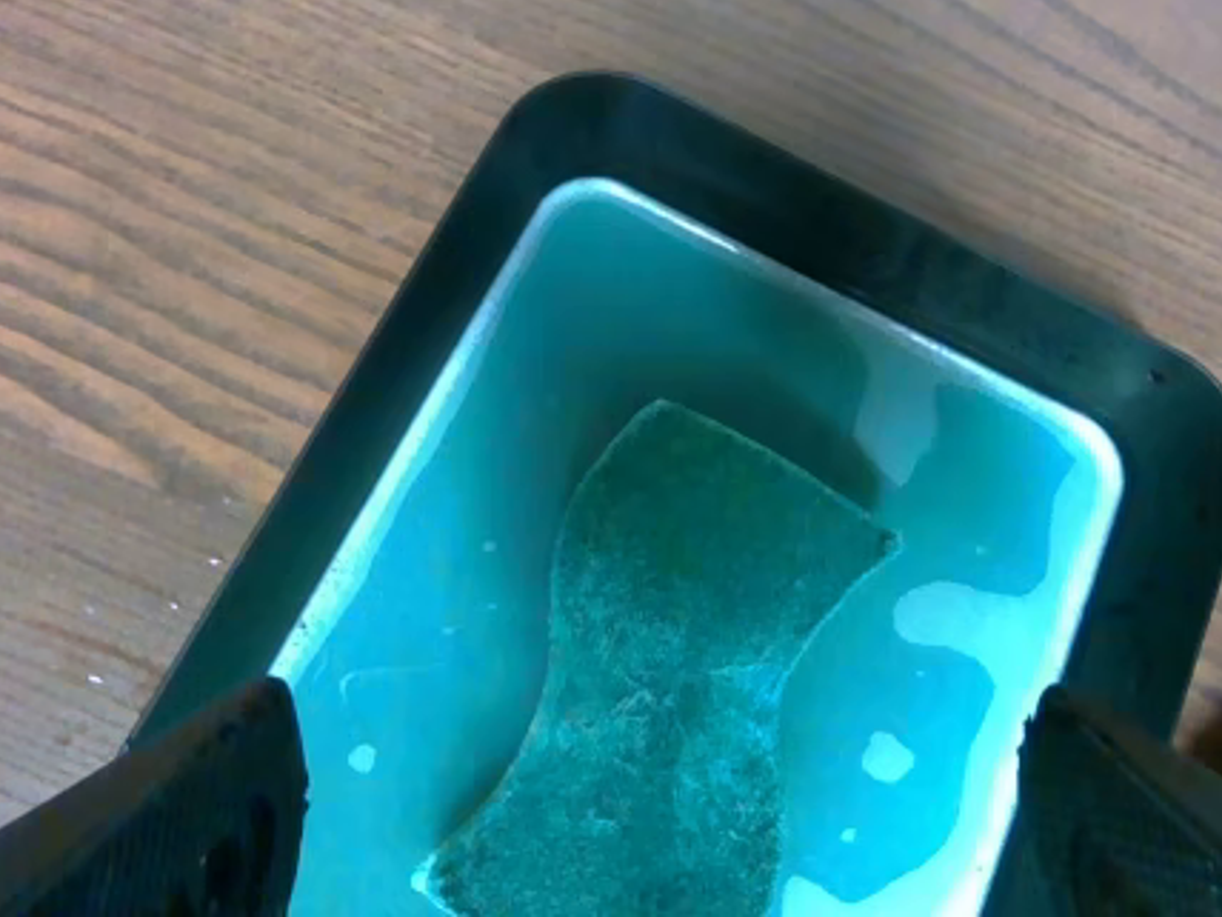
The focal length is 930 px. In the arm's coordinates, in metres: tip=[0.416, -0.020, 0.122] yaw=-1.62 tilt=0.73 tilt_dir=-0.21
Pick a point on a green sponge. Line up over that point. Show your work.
Green sponge: pixel (718, 549)
Where the gripper would land: (589, 691)
Offset right in the image ≈ 0.027 m
Offset up in the image ≈ 0.029 m
Image right, in the arm's axes = (cos(yaw), sin(yaw)) = (cos(-1.62), sin(-1.62)) = (-0.049, -0.999)
Image up, in the arm's axes = (-sin(yaw), cos(yaw)) = (0.999, -0.049)
Move = offset right × image right + offset up × image up = 0.027 × (-0.049, -0.999) + 0.029 × (0.999, -0.049) = (0.028, -0.028) m
New position = tip + move = (0.416, -0.020) + (0.028, -0.028) = (0.444, -0.048) m
Distance to move = √(0.028² + (-0.028)²) = 0.040 m
Lined up before the move (within 0.02 m)? 0.040 ≥ 0.02, so no
